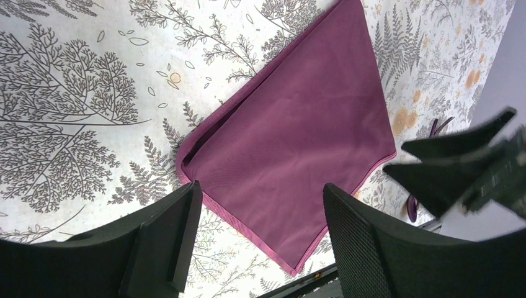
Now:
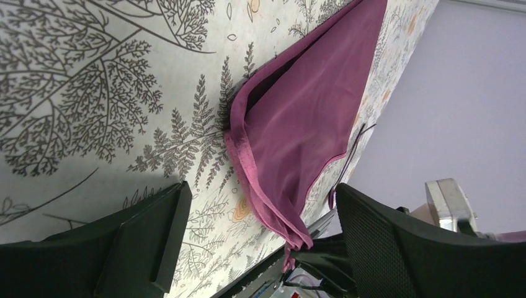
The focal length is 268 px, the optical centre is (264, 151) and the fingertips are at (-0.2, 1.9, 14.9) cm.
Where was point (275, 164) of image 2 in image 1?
[268, 185]
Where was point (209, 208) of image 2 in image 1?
[201, 226]
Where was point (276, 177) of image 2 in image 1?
[274, 197]
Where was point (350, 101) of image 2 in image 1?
[371, 104]
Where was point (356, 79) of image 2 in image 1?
[366, 82]
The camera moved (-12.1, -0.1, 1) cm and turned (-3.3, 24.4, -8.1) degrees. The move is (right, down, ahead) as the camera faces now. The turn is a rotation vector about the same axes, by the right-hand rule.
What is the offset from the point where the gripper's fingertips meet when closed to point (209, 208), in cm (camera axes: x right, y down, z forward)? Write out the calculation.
Match in image 1: (201, 226)
Lens distortion: small
Corrected for the turn = (201, 226) rotated by (3.3, -24.4, 8.1) degrees = (48, 204)
Parallax in x = 48 - 209 = -161 px
Pixels from centre = 48 - 264 = -216 px
Depth = (focal length * move right - pixels from centre * move ahead) / parallax = (268 * (-12.1) - (-216) * 1) / (-161) = (-3242.8 - (-216)) / (-161) = -3026.8 / (-161) = 18.8 cm
Right of the camera = (x - centre x) * depth / focal length = (209 - 264) * 18.8 / 268 = -3.9 cm
Down from the camera = (y - centre y) * depth / focal length = (208 - 151) * 18.8 / 268 = 4.0 cm
From the fingertips = (right, down, depth) - fingertips = (-3.9, 4.0, 18.8) - (-0.2, 1.9, 14.9) = (-3.7, 2.1, 3.9) cm
If I closed now, would that point be between the fingertips? no
